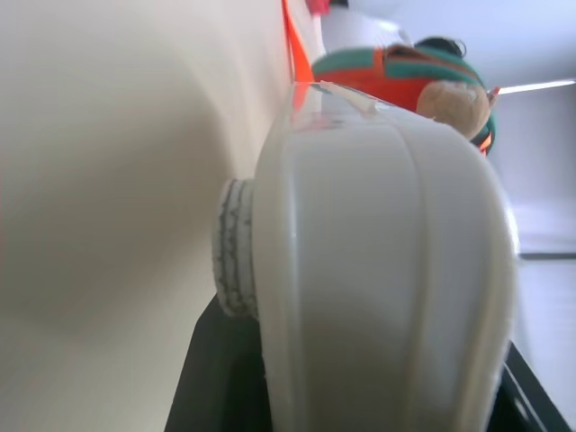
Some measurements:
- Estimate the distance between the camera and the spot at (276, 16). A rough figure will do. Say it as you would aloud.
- Two hundred eighty-seven millimetres
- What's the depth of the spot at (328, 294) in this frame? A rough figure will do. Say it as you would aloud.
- Fifty-four millimetres
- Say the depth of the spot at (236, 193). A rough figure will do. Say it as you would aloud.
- Sixty-two millimetres
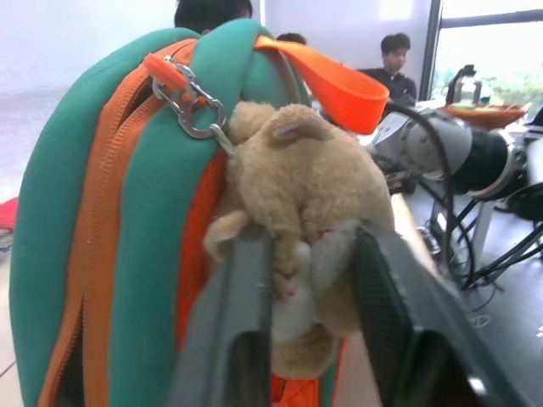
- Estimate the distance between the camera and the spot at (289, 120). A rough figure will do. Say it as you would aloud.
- Ninety-three millimetres
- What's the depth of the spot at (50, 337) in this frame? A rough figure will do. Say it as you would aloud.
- One hundred thirteen millimetres
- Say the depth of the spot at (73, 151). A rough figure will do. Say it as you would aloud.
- One hundred five millimetres
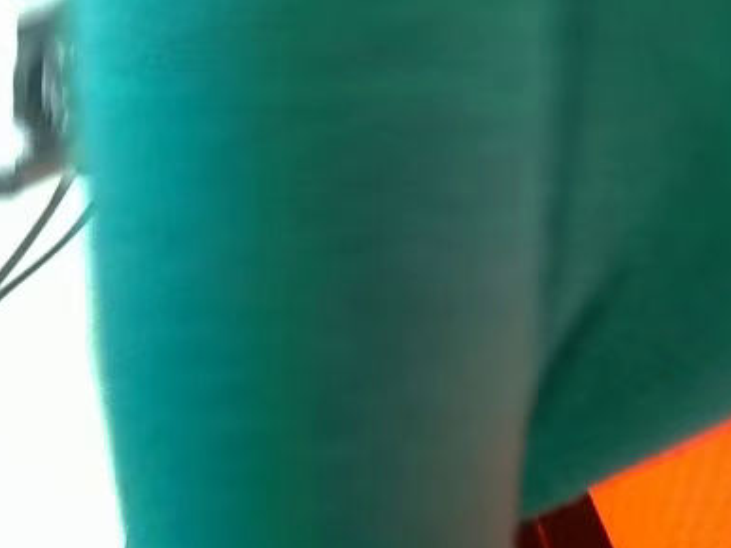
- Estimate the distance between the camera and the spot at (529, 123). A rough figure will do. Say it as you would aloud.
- Fifty-six millimetres
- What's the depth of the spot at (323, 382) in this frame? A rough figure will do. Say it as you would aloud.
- Fifty-two millimetres
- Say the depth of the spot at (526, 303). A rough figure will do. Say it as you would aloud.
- Fifty-eight millimetres
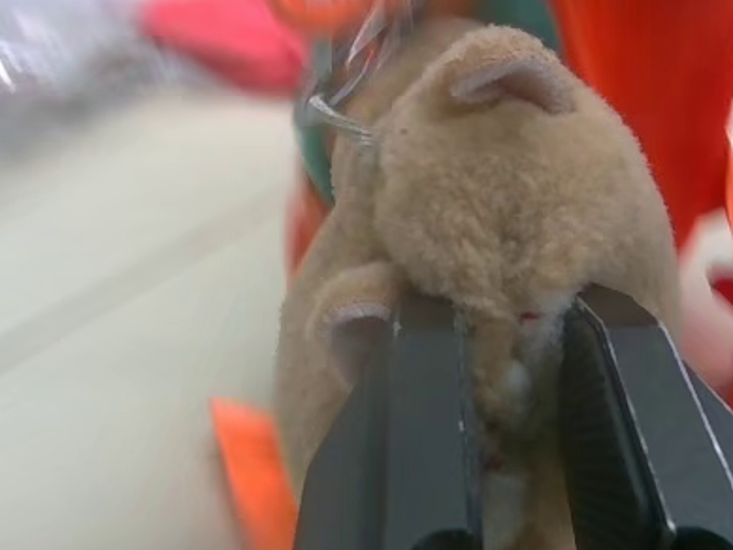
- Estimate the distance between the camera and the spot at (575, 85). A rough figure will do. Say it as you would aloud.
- Ninety-six millimetres
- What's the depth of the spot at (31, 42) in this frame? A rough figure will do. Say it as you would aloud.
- Three hundred ninety-five millimetres
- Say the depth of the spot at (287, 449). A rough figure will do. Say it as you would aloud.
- One hundred one millimetres
